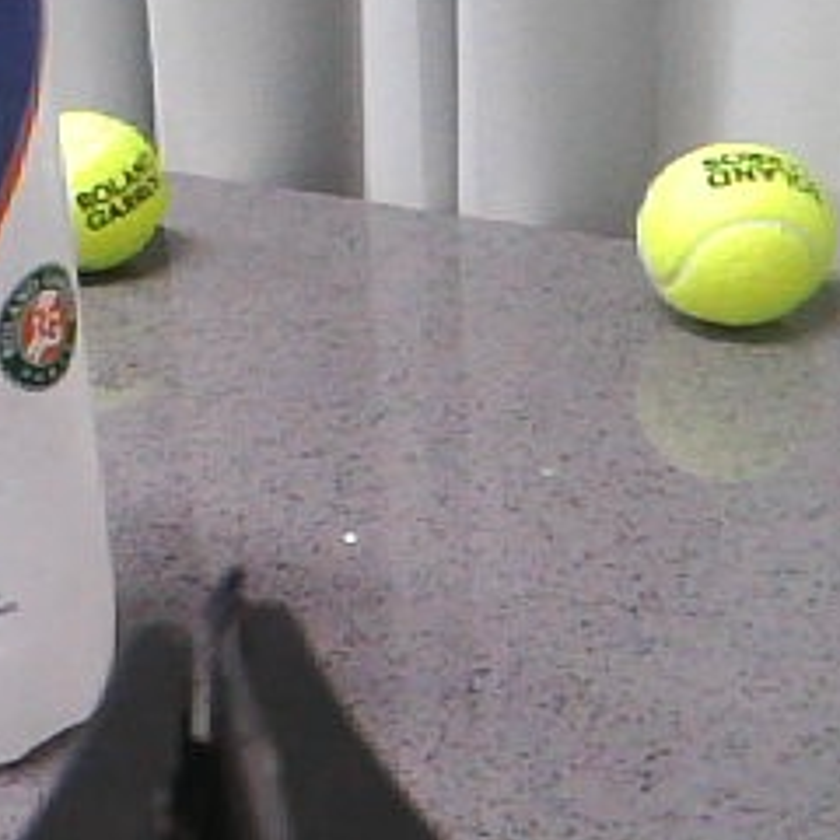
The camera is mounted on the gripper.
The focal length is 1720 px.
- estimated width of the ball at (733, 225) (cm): 6.6
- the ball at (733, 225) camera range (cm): 59.9
